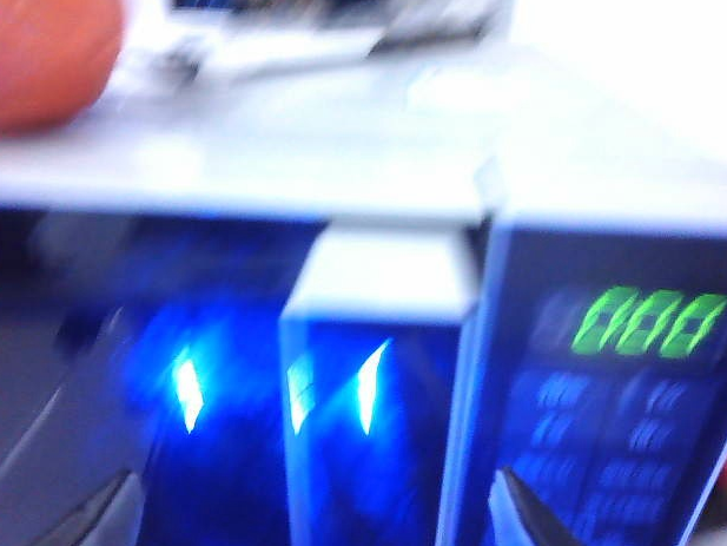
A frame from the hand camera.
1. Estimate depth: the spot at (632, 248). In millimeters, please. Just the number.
124
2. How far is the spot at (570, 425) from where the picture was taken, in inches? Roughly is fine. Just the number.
6
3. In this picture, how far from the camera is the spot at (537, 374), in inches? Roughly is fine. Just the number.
6
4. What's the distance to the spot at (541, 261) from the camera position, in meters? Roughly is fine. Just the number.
0.13
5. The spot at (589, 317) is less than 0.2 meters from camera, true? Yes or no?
yes
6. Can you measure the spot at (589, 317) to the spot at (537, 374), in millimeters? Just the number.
21
